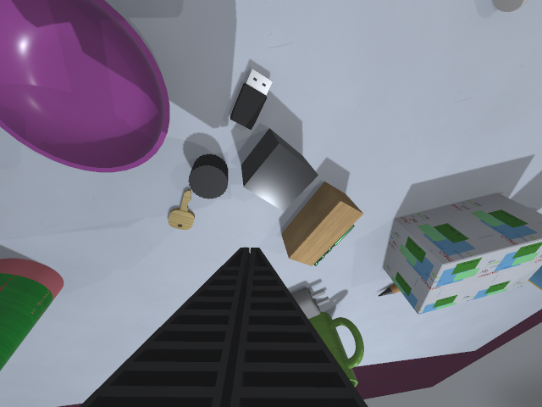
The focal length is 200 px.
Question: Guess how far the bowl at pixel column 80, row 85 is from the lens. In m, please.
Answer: It's 0.114 meters away.

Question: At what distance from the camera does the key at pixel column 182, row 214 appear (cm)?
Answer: Somewhere near 17.1 centimeters.

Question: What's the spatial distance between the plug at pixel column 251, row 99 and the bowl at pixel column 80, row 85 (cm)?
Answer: Best guess: 9.5 centimeters.

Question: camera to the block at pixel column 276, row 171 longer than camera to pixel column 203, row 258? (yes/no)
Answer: no

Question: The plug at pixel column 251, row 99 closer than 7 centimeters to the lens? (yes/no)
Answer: no

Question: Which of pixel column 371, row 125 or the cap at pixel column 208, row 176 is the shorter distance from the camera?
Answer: Closer: the cap at pixel column 208, row 176

